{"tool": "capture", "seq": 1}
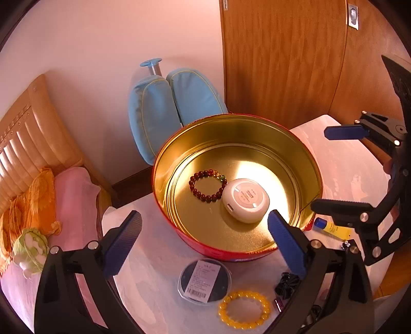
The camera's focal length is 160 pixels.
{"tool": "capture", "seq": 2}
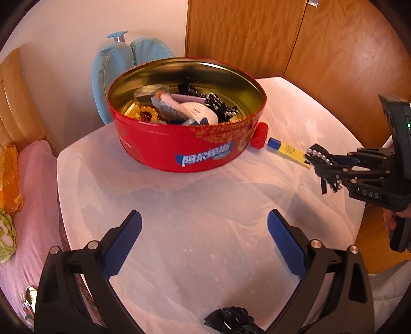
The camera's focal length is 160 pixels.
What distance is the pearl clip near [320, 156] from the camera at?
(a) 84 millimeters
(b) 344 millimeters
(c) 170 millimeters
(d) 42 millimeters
(c) 170 millimeters
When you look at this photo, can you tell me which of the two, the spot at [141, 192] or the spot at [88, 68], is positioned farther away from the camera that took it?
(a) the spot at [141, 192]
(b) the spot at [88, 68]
(b) the spot at [88, 68]
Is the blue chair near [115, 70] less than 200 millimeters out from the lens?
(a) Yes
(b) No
(b) No
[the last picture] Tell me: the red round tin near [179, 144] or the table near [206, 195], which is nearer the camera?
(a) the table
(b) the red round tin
(b) the red round tin
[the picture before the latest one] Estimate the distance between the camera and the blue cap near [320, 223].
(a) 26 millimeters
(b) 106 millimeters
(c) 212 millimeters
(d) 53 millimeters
(c) 212 millimeters
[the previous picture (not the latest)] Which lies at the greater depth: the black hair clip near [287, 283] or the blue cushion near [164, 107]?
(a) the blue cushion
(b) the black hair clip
(a) the blue cushion
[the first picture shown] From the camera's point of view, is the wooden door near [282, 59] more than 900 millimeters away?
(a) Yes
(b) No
(b) No
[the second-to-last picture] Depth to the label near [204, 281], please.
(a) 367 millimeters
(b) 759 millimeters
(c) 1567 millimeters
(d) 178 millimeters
(d) 178 millimeters
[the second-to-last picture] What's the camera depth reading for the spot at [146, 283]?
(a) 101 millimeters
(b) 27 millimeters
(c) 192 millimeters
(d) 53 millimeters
(c) 192 millimeters
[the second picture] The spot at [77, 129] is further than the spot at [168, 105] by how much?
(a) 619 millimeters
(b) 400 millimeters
(a) 619 millimeters
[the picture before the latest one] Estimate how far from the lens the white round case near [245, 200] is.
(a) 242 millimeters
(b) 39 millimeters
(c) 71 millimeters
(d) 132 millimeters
(a) 242 millimeters
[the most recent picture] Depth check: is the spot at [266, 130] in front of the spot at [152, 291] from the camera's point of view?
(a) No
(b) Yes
(a) No
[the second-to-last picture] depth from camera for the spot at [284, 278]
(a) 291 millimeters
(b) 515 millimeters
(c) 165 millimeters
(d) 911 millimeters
(c) 165 millimeters
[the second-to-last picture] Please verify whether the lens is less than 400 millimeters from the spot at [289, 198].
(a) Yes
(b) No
(a) Yes
